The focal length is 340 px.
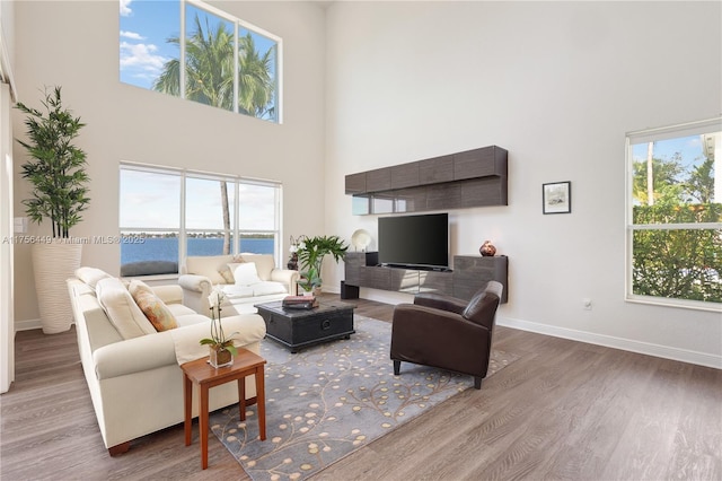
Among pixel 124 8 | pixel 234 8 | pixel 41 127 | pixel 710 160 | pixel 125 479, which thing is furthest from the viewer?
pixel 234 8

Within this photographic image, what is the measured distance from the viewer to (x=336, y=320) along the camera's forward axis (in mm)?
3773

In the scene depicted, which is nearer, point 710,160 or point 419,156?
point 710,160

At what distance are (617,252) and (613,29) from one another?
2378 millimetres

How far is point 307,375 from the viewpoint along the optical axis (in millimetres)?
2887

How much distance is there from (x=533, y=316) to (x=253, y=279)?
381 cm

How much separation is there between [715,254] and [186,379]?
15.0 feet

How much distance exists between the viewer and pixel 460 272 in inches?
180

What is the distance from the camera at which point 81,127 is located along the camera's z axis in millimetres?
4328

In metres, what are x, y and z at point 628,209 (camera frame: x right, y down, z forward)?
(2.85, -0.33, 3.65)

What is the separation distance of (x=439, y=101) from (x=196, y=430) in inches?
202

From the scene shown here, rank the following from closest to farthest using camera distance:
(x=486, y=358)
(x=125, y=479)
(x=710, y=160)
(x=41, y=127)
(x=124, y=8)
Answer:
(x=125, y=479) → (x=486, y=358) → (x=710, y=160) → (x=41, y=127) → (x=124, y=8)

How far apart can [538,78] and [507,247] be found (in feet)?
7.02

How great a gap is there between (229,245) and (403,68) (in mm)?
4321

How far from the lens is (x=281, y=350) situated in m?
3.51

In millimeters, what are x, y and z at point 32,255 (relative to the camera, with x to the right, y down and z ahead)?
(-3991, 185, 4168)

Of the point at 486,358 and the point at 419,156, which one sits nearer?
the point at 486,358

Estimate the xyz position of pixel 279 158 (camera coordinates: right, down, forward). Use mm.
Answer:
(-1587, -1587, 6664)

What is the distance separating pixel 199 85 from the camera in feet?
19.1

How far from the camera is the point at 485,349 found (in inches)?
103

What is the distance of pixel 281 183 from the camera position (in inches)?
265

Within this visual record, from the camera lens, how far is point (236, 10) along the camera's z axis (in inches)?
242

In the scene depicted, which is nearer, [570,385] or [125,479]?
[125,479]
